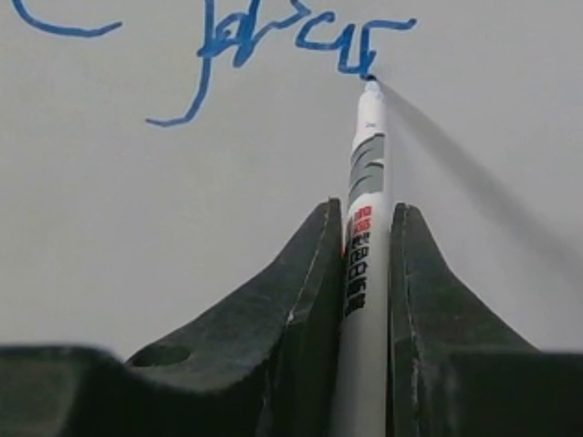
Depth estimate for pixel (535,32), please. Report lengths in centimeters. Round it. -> The camera is 18 cm from pixel (535,32).
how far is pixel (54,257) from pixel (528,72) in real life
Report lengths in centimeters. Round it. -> About 17 cm apart.
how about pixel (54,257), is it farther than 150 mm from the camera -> yes
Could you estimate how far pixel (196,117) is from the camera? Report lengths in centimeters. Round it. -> Looks like 22 cm.
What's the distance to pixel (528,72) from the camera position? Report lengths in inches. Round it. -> It's about 8 in away.
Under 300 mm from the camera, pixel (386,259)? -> yes
